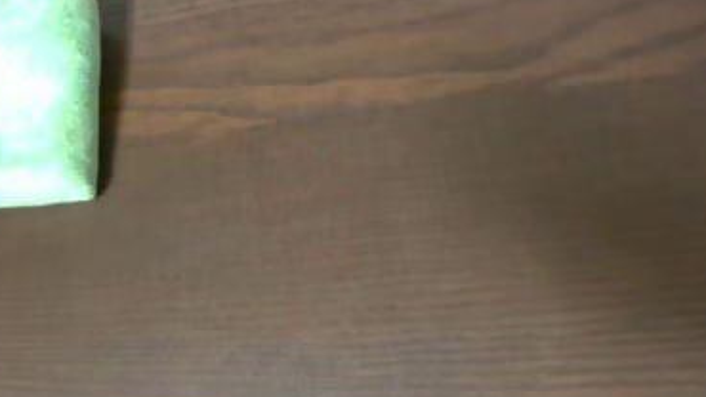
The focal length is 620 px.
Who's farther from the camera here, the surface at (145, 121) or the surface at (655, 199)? the surface at (145, 121)
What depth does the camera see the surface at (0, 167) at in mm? roughly 326 mm
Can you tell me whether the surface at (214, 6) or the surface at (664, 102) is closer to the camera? the surface at (664, 102)
